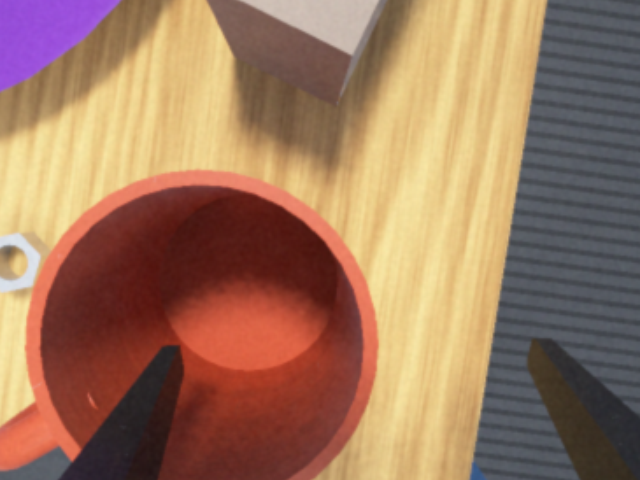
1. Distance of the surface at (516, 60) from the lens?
Around 19.0 cm
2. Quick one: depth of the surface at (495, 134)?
Around 19.2 cm
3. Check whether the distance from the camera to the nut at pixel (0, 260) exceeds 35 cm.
No
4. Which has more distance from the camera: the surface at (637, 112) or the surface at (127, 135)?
The surface at (637, 112)
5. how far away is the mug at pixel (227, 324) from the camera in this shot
Around 18.9 cm
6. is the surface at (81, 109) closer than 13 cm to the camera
No
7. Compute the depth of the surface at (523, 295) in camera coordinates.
Around 95.0 cm
